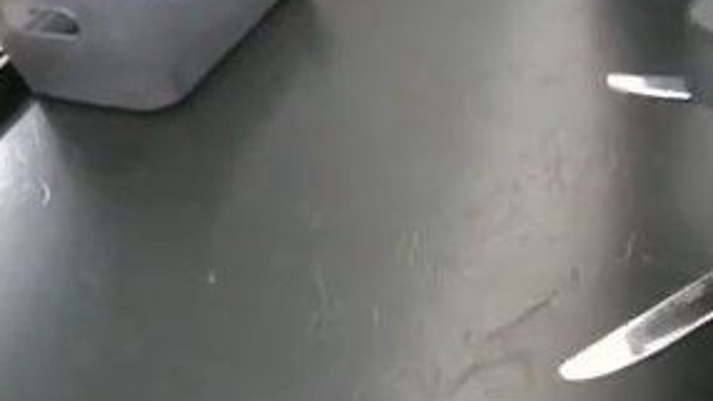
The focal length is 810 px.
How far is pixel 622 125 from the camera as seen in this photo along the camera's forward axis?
0.405 metres

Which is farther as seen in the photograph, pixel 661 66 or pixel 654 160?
pixel 661 66

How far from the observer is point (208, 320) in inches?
13.80

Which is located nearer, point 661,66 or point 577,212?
point 577,212

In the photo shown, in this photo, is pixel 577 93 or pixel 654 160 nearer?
pixel 654 160

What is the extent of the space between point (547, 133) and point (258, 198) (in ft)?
0.481

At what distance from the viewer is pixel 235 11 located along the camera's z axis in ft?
1.679

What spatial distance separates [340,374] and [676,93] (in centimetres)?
22.9

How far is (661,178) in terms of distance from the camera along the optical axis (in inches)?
14.71

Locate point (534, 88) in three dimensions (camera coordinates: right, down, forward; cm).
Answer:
(9.3, -5.7, 43.9)

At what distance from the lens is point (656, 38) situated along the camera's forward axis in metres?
0.456

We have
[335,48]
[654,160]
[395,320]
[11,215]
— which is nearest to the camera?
[395,320]

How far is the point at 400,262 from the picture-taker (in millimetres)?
359

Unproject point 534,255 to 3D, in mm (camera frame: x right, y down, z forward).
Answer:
(76, 24, 351)

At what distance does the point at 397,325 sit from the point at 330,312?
1.21 inches

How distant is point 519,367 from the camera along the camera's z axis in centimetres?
30.8

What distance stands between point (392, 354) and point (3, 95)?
1.090 feet

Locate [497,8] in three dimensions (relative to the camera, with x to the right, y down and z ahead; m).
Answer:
(0.083, -0.113, 0.505)

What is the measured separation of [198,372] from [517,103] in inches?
8.56

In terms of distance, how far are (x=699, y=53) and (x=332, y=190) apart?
19.4 cm

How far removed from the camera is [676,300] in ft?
1.053

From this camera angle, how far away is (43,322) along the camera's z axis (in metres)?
0.365

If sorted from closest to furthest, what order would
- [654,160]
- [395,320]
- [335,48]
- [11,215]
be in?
[395,320] < [654,160] < [11,215] < [335,48]
